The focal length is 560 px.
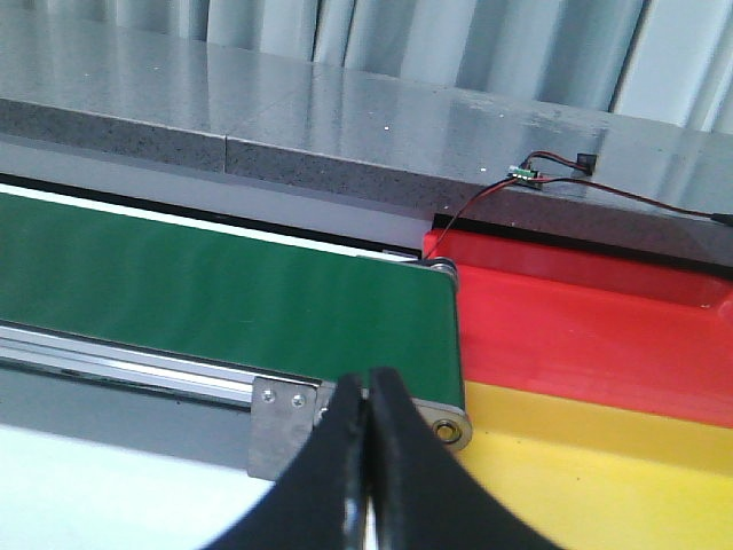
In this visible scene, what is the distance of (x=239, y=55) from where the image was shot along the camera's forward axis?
1.02 m

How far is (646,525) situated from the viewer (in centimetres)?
32.4

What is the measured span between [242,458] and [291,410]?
60 millimetres

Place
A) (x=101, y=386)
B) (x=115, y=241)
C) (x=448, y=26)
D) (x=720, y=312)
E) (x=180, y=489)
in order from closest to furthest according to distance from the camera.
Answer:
(x=180, y=489), (x=101, y=386), (x=115, y=241), (x=720, y=312), (x=448, y=26)

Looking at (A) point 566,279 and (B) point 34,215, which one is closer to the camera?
(B) point 34,215

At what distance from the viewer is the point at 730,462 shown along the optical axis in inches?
14.59

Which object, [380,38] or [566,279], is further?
[380,38]

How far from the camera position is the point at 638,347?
19.58 inches

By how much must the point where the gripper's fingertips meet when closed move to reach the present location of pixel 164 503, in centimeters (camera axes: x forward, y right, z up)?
(17.9, -10.6, -9.4)

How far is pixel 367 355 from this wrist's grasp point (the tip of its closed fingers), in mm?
203

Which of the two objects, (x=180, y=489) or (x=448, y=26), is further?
(x=448, y=26)

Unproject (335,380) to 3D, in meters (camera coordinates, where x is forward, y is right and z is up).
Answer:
(0.293, -0.014, -0.062)

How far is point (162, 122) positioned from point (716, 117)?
1000 millimetres

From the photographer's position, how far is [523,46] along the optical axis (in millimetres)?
1074

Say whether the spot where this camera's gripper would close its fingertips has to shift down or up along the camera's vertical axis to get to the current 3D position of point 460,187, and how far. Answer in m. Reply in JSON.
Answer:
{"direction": "up", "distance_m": 0.105}

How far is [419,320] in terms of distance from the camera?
0.36 metres

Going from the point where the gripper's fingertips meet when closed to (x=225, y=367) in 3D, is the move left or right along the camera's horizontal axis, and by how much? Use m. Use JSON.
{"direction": "left", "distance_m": 0.074}

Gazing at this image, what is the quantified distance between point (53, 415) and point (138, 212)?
304 mm

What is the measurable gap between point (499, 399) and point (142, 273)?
246 mm

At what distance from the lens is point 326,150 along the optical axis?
573 millimetres

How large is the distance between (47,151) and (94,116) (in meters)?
0.08

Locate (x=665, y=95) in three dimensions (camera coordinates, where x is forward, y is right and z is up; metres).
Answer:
(1.062, 0.566, 0.310)

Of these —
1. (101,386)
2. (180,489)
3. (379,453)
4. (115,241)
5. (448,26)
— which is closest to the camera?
(379,453)

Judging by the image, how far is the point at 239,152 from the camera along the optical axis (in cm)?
56.6

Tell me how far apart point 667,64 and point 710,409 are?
82.1cm

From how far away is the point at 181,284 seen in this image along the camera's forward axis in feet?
1.17

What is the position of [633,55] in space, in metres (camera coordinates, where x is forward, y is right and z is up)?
(1.042, 0.496, 0.377)
